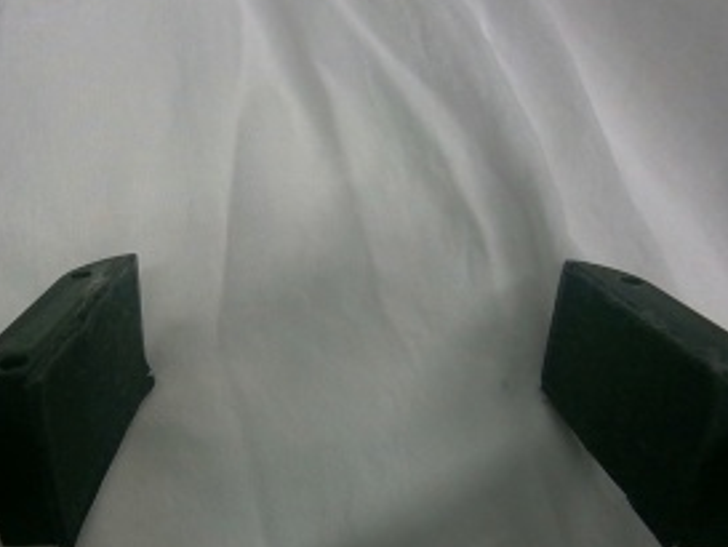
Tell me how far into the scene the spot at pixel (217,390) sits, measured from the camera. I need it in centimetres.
11.1 cm
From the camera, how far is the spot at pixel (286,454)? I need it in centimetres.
10.1 cm
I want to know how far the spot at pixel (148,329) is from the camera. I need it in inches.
4.6 in
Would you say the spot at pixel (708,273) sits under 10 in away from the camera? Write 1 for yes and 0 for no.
1
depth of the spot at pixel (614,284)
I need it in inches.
3.7 in
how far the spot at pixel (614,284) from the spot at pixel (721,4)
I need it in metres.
0.124 m
